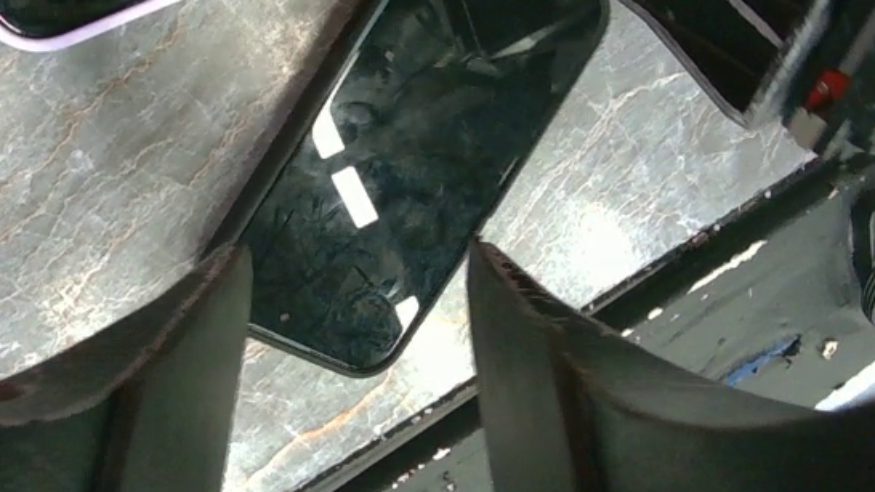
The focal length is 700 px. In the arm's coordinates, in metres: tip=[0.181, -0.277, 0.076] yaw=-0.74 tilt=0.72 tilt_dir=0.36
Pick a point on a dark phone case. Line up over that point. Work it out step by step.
Dark phone case: pixel (338, 60)
Where the gripper would land: (285, 190)
Error right in the picture ≈ 0.018 m
Error up in the picture ≈ 0.037 m
Picture right, in the arm's axes = (cos(yaw), sin(yaw)) = (cos(-0.74), sin(-0.74)) = (0.738, -0.674)
Picture up, in the arm's axes = (-sin(yaw), cos(yaw)) = (0.674, 0.738)
Move = error right × picture right + error up × picture up = 0.018 × (0.738, -0.674) + 0.037 × (0.674, 0.738) = (0.038, 0.015) m
New position = tip + move = (0.181, -0.277) + (0.038, 0.015) = (0.219, -0.262) m
Distance to move = √(0.038² + 0.015²) = 0.041 m
Lined up before the move (within 0.02 m)? 0.041 ≥ 0.02, so no
